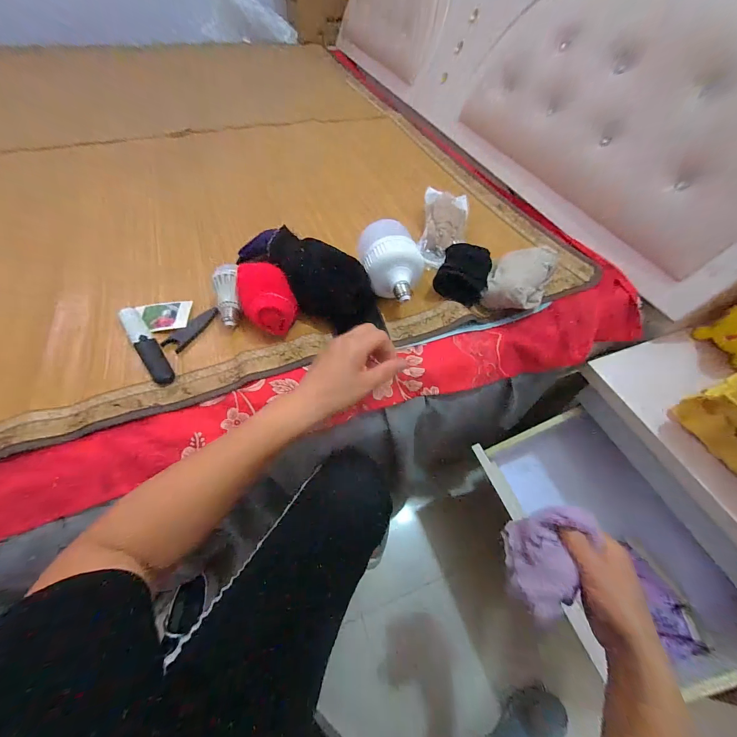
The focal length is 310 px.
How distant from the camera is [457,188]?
2.521ft

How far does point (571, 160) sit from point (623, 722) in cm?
88.5

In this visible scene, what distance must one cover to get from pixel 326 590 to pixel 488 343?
0.40 m

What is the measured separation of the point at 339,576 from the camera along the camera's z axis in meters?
0.40

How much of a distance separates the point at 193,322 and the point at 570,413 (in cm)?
64.9

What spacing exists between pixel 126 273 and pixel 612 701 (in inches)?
32.72

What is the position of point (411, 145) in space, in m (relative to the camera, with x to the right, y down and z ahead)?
(0.121, -0.628, 0.877)

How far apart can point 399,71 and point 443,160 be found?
0.46 m

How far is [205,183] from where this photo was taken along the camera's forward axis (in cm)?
69.2

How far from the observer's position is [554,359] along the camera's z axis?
505 mm

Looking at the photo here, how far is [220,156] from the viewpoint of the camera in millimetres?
735

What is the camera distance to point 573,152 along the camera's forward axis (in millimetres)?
668

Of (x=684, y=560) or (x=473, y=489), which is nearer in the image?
(x=684, y=560)

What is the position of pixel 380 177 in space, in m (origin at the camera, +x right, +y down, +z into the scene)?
(0.031, -0.490, 0.798)

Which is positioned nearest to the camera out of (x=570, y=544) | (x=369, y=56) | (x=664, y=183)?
(x=570, y=544)

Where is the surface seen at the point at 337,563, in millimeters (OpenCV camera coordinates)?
(-41, 252, 402)

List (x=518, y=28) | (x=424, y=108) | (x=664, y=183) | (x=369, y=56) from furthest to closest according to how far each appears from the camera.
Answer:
(x=369, y=56) > (x=424, y=108) > (x=518, y=28) > (x=664, y=183)

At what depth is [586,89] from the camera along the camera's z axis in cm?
61.5

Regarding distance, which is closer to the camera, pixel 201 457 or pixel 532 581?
pixel 201 457

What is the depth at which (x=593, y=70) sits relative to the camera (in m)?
0.60

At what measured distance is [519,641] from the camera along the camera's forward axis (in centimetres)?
66.2

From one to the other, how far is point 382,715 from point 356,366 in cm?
72.9

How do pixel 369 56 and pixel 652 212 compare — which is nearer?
pixel 652 212
